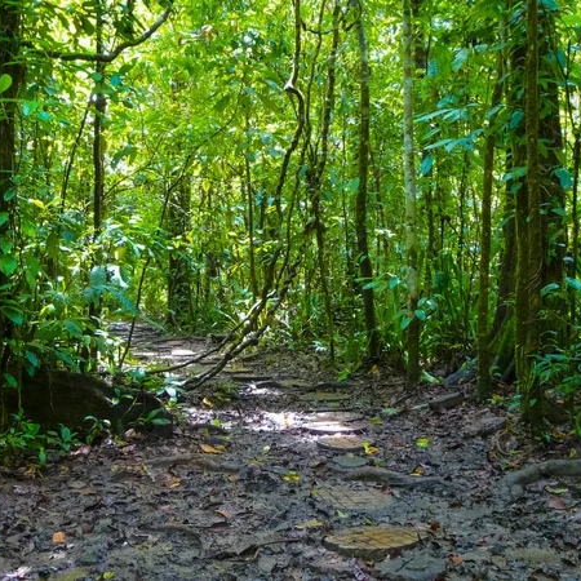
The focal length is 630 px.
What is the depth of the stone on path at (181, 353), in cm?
873.0
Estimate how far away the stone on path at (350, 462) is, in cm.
395.5
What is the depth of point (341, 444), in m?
4.340
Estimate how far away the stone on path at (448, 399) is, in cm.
497.3
